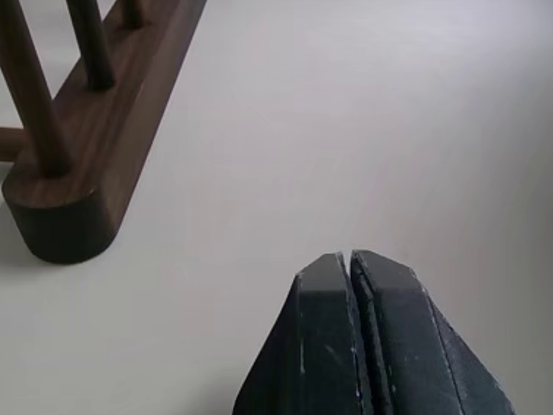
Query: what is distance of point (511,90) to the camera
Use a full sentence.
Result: The distance between the lens and point (511,90) is 8.7 in.
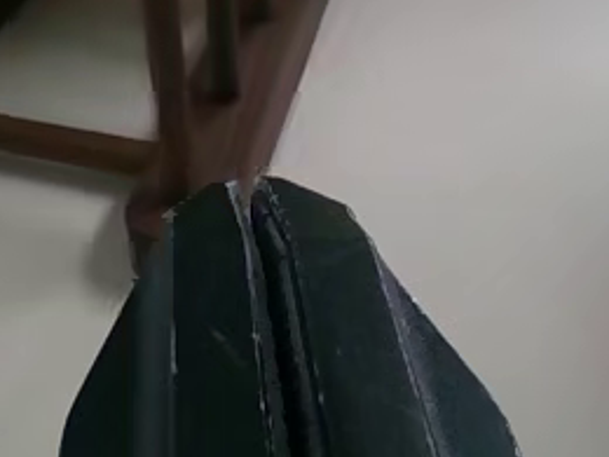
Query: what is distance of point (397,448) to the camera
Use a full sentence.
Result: The distance between the lens and point (397,448) is 2.5 in.
